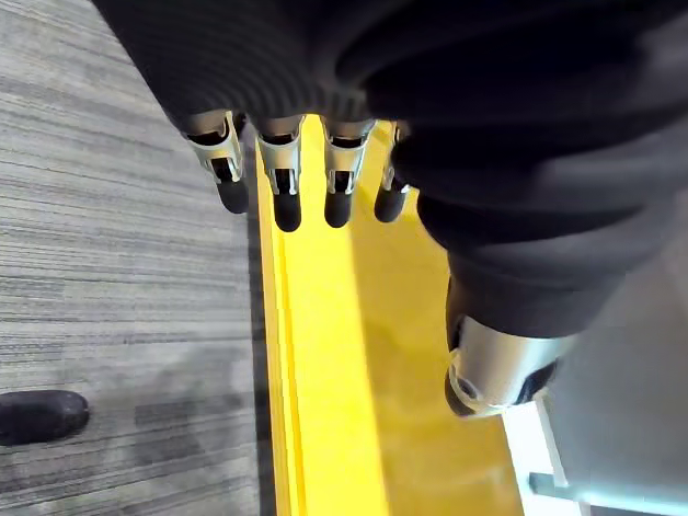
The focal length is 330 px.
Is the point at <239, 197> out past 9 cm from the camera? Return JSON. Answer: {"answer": true}
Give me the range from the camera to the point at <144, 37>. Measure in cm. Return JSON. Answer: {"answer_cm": 6.8}
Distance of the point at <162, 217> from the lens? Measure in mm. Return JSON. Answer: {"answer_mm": 615}
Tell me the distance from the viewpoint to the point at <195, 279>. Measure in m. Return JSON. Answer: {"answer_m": 0.609}
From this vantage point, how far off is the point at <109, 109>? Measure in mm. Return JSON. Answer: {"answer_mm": 630}
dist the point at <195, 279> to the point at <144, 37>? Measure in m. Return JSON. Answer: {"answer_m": 0.594}
